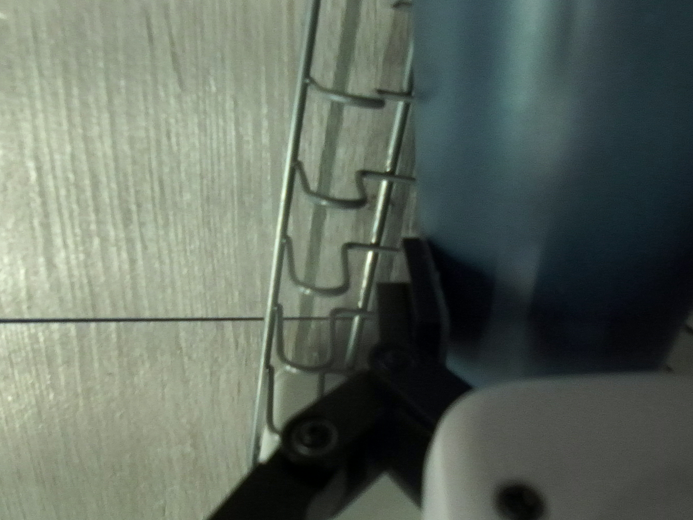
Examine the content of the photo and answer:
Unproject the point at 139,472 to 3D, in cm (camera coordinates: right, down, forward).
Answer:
(-9.2, 9.5, 24.1)

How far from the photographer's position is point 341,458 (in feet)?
0.311

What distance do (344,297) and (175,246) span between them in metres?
0.067

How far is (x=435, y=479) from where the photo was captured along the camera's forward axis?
0.074 metres

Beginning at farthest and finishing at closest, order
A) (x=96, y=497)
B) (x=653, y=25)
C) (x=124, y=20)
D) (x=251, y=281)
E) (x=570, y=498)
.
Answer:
(x=96, y=497) > (x=251, y=281) > (x=124, y=20) > (x=653, y=25) > (x=570, y=498)

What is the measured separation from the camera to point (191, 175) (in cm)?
19.0

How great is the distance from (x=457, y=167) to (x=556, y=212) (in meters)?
0.024

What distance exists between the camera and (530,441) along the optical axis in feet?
0.240

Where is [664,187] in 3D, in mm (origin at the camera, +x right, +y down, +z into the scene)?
(63, -14, 103)

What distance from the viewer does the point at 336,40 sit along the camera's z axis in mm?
176

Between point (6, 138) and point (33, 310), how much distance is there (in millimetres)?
66

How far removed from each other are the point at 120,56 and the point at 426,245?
0.389ft

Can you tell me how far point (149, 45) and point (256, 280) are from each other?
0.090 metres

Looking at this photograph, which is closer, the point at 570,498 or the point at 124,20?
the point at 570,498

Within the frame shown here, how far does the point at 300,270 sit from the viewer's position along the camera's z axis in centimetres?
20.7

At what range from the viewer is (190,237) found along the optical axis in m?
0.199

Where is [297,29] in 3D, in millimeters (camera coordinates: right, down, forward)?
(-16, -76, 174)

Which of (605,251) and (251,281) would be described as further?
(251,281)

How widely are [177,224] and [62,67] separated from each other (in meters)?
0.062

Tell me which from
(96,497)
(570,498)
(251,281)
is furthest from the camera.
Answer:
(96,497)

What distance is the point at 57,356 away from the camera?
0.215 meters

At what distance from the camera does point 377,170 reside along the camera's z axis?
193mm

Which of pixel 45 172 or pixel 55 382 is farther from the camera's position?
pixel 55 382
